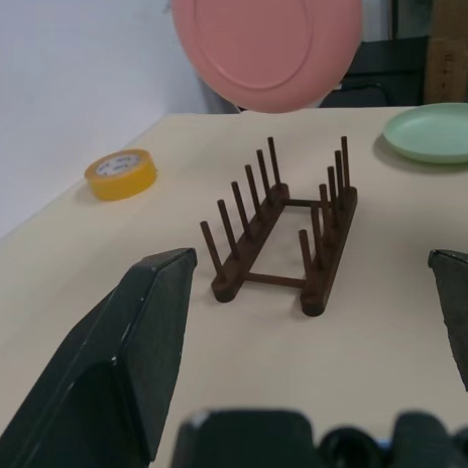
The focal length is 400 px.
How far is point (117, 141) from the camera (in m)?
0.761
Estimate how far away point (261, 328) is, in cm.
37.3
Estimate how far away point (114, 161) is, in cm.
64.5
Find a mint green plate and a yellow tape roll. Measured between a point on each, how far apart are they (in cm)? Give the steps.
Mint green plate: pixel (440, 132), depth: about 61.9 cm
Yellow tape roll: pixel (126, 172), depth: about 60.6 cm
Offset in the image plane: about 48.9 cm
Depth offset = 61.9 - 60.6 = 1.3 cm
Distance = sqrt(offset in the image plane^2 + depth offset^2) = sqrt(48.9^2 + 1.3^2) = 48.9 cm
